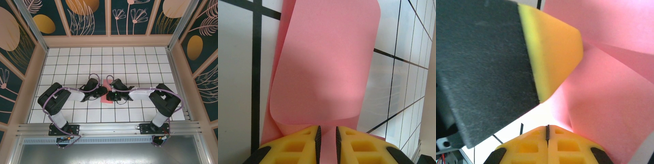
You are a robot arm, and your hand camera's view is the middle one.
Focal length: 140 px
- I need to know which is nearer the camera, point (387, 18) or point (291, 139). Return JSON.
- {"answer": "point (291, 139)"}
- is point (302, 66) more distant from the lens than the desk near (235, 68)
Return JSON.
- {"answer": true}
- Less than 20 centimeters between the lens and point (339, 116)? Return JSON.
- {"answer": true}
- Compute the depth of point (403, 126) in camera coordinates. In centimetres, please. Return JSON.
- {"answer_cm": 30.3}
